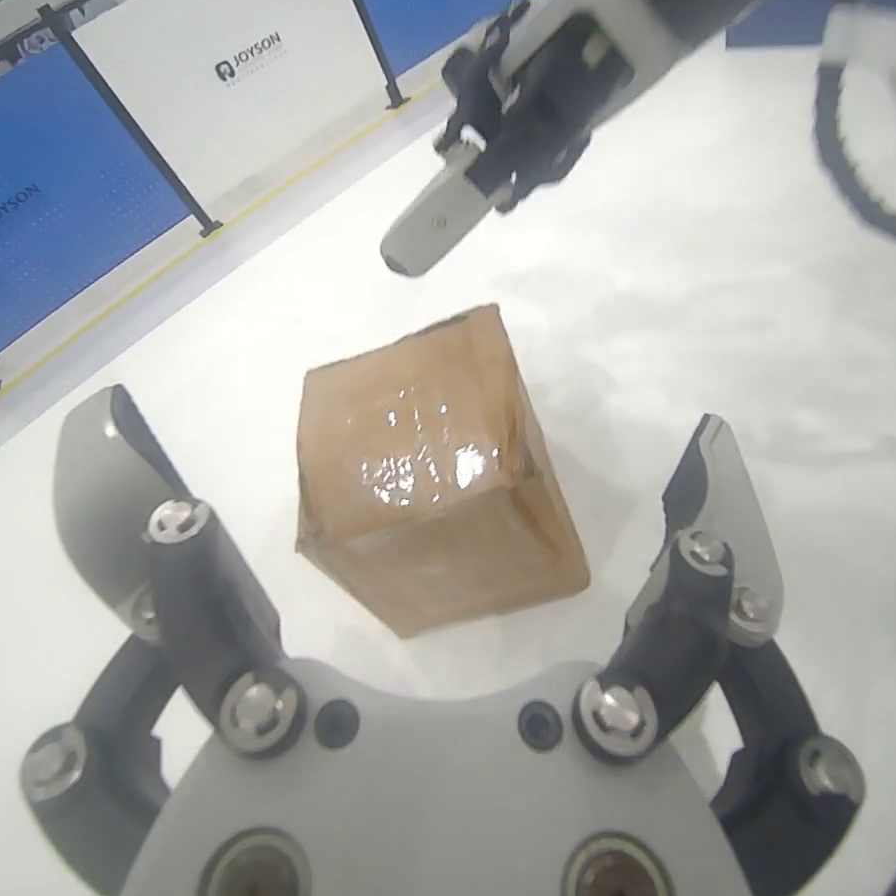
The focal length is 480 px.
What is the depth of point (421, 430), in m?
0.14
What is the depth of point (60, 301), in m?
2.53
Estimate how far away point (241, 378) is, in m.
0.37
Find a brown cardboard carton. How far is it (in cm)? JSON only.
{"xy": [433, 505], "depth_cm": 13.0}
